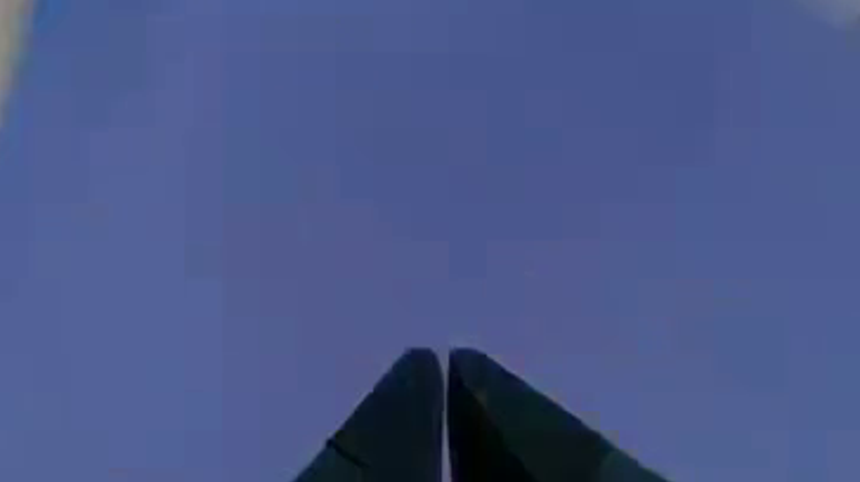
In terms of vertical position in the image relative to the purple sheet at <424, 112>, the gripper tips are further down.
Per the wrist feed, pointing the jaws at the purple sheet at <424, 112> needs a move up.
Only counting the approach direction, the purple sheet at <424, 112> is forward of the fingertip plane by 2 inches.
